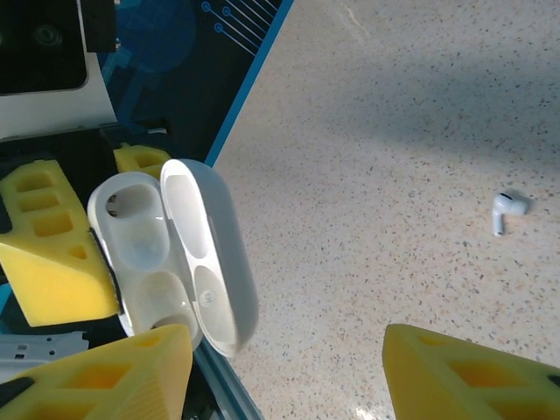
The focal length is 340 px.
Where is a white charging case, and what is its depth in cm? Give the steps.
Position in the image: (171, 289)
Edge pixels: (116, 281), (243, 246)
Size in the image = √((243 - 116)² + (281 - 246)²) = 132 px
Physical size ≈ 3.6 cm
Distance = focal length · physical size / size in the image = 340 · 3.6 / 132 = 9.3 cm
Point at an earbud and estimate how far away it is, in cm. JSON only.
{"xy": [504, 203], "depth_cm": 25.2}
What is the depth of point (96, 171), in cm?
15.5
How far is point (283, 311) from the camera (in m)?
0.403
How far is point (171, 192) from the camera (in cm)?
10.3
